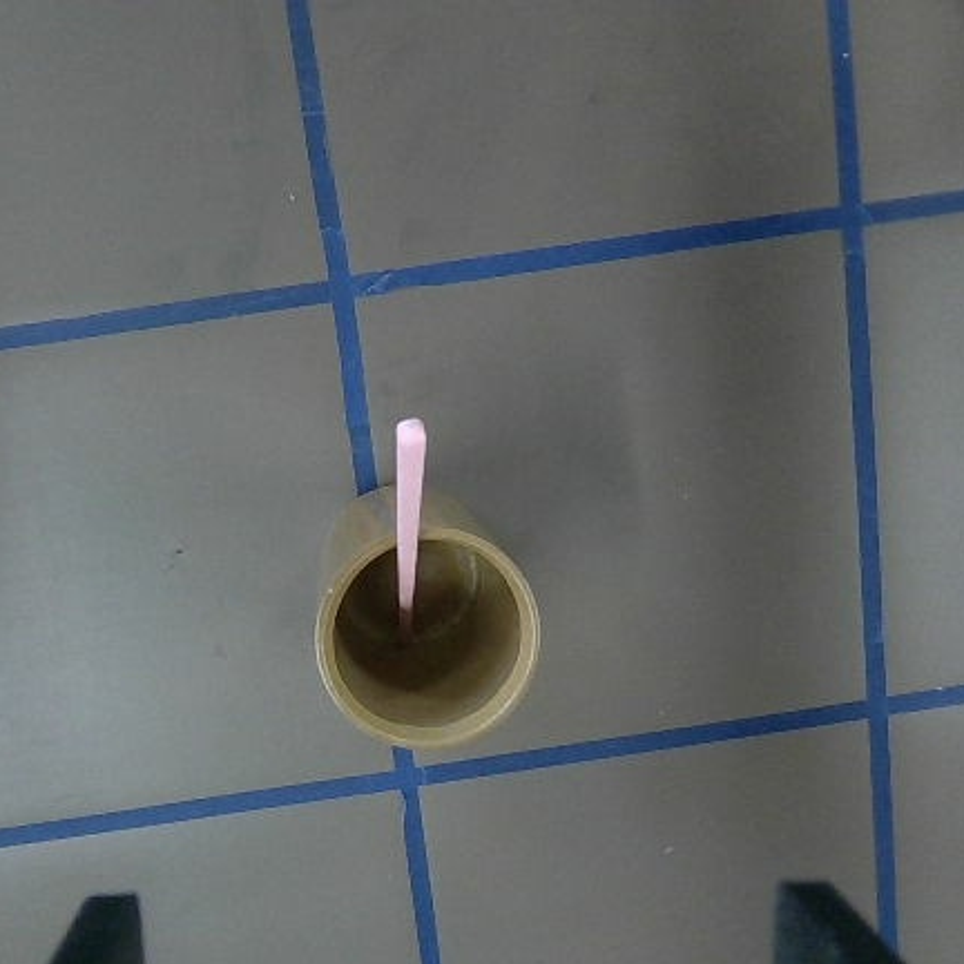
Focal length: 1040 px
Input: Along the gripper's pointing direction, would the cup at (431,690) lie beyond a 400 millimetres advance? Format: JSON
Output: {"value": false}
